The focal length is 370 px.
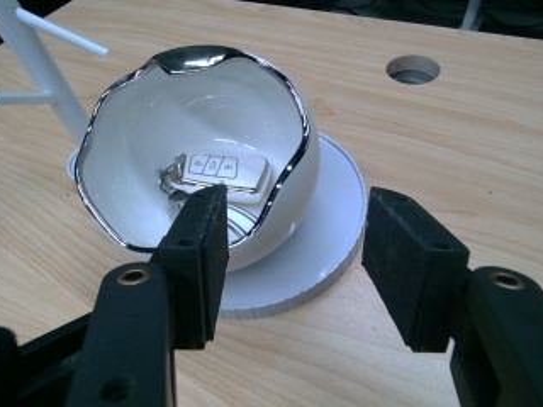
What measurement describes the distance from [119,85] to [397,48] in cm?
29.2

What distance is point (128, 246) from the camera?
0.613ft

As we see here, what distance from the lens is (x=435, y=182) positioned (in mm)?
272

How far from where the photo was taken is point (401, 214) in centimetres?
8.8

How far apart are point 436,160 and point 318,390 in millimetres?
190

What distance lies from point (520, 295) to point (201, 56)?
18.2cm

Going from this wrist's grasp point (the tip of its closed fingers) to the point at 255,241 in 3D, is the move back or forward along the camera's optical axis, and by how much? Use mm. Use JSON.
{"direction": "forward", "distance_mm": 71}

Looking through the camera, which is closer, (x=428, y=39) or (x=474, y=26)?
(x=428, y=39)

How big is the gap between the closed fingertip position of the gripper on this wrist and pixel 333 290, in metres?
0.13

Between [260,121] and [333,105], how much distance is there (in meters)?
0.12

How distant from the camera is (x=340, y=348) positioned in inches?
8.26

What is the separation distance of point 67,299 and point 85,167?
0.11 m

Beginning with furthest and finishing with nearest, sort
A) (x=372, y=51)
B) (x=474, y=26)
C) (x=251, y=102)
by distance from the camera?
1. (x=474, y=26)
2. (x=372, y=51)
3. (x=251, y=102)

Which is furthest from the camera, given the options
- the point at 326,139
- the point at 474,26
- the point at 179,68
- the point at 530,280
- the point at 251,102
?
the point at 474,26

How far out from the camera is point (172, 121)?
249 millimetres

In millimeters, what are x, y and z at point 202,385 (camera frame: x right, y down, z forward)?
(-39, 103, 207)

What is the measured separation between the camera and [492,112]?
1.010 feet

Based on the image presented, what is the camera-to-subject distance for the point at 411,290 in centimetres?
8.0

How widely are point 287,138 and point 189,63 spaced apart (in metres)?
0.07

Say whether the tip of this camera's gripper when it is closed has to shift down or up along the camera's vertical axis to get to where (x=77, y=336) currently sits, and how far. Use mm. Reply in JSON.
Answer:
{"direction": "down", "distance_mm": 19}

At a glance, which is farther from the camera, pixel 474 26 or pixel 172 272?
pixel 474 26

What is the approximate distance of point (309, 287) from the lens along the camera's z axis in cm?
21.9

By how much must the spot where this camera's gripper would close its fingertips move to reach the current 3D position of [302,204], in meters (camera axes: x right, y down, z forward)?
(0.009, -0.006, 0.086)

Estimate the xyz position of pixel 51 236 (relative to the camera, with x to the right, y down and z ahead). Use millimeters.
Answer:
(-173, 26, 287)

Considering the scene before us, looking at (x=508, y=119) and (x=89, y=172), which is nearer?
(x=89, y=172)

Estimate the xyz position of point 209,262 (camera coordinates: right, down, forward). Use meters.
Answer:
(-0.014, 0.013, 0.080)

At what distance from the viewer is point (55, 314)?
246mm
